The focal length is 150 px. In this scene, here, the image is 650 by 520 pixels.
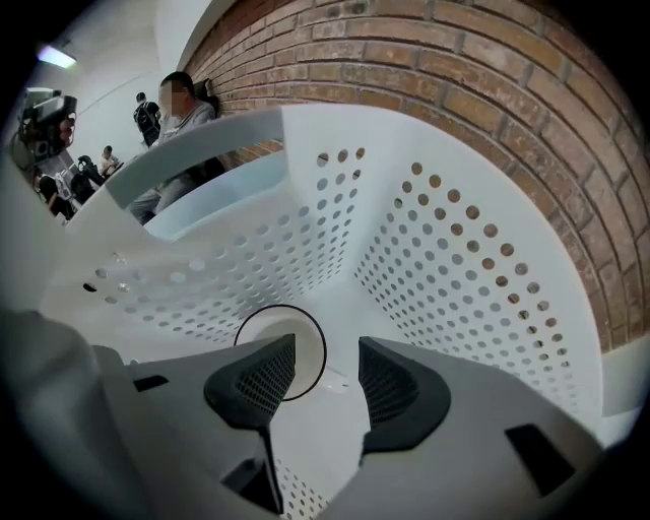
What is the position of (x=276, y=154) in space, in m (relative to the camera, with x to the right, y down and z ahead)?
(-0.167, -0.379, 0.470)

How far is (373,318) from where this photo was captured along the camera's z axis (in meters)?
0.21

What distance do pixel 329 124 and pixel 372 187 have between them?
0.203 ft

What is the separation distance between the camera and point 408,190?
0.10m

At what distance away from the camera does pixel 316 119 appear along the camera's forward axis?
6.1 cm

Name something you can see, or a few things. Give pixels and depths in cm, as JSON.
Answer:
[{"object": "white perforated basket", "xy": [457, 265], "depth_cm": 9.1}]

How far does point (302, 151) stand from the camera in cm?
7.1

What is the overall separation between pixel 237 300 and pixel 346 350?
157 mm

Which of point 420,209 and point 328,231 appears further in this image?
point 328,231

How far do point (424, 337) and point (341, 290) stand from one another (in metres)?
0.12

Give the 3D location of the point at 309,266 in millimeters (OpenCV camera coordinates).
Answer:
(-15, 6, 161)

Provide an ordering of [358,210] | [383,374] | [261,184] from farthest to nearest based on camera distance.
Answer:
[261,184] → [358,210] → [383,374]

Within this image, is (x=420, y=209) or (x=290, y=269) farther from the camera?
(x=290, y=269)

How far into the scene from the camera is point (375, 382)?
82mm

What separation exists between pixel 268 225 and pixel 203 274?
57 mm

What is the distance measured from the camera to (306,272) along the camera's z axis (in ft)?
0.54

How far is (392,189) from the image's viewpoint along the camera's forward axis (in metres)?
0.11

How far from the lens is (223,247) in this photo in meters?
0.09
